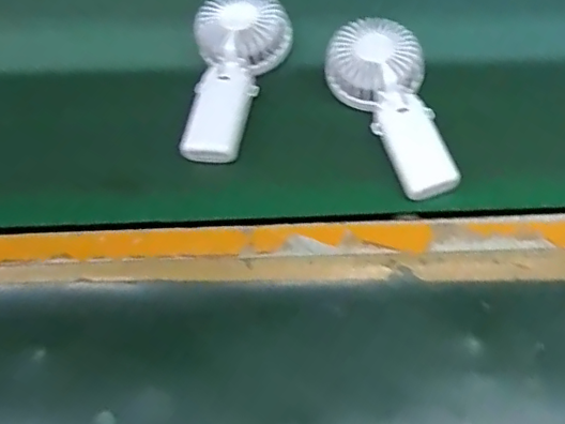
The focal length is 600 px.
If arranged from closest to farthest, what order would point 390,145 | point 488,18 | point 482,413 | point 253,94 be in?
point 482,413
point 390,145
point 253,94
point 488,18

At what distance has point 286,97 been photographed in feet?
1.795

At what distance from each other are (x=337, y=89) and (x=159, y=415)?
285mm

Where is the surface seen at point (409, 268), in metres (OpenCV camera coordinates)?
(0.096, 0.042, 0.452)

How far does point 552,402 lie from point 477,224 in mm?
135

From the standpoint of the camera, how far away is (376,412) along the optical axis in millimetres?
419

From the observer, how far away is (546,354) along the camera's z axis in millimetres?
413

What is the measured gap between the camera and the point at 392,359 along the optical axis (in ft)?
1.404

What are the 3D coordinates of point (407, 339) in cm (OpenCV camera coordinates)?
(8.9, 8.8, 43.1)

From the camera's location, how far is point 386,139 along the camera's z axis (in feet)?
1.625

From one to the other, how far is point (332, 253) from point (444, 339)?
0.106 metres

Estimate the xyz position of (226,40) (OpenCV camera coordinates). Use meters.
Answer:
(-0.052, -0.161, 0.556)

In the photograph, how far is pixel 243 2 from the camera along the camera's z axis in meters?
0.565

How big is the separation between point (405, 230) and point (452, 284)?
0.057m

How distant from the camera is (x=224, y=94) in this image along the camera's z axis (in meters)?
0.547

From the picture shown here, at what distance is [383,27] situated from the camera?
21.02 inches

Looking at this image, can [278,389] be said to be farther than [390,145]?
No

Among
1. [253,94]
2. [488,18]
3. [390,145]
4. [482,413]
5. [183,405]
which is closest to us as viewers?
[482,413]

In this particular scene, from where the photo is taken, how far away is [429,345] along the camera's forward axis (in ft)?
1.397

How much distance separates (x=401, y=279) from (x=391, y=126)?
0.422 feet

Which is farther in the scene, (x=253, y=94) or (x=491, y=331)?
(x=253, y=94)

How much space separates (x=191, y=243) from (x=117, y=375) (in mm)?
102

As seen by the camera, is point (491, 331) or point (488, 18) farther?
point (488, 18)
